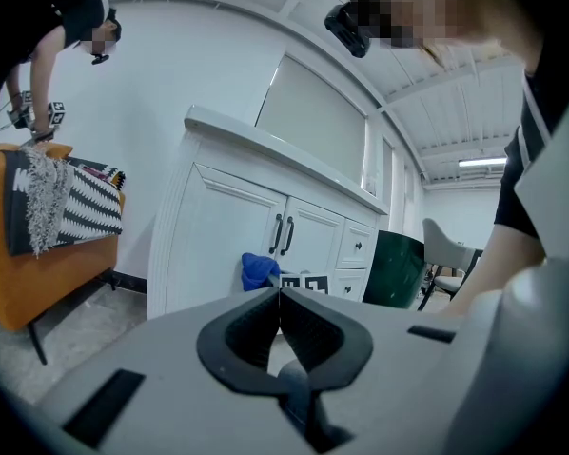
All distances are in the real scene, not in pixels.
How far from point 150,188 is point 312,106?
5.419 feet

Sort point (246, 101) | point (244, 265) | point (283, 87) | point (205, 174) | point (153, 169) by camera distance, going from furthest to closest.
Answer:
point (283, 87), point (246, 101), point (153, 169), point (244, 265), point (205, 174)

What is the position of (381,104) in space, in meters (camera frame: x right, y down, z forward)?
(1.510, -1.861, 1.522)

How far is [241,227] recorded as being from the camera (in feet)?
1.245

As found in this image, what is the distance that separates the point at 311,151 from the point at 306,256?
3.777ft

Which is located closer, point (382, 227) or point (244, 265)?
point (244, 265)

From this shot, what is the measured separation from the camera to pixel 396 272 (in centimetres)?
93.7

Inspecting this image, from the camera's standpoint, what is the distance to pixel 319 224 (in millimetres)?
518

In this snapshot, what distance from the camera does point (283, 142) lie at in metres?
0.374

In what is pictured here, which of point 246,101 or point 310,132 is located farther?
point 310,132

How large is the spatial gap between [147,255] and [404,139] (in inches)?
159.47

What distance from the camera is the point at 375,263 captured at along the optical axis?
103.6cm

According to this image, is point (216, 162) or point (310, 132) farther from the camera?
point (310, 132)

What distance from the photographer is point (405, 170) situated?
8.998 feet

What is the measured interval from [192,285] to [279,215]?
0.310 m

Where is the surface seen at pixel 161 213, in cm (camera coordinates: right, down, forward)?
(-28.8, -2.9, 27.2)

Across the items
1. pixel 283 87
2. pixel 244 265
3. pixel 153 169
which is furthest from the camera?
pixel 283 87

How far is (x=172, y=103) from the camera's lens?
22.08 inches

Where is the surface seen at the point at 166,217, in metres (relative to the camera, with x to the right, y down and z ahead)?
(-0.278, -0.020, 0.278)

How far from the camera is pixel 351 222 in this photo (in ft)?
2.024

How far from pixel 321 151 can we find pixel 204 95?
1143 millimetres

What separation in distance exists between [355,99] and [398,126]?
1023 mm

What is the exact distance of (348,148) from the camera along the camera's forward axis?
1569 millimetres
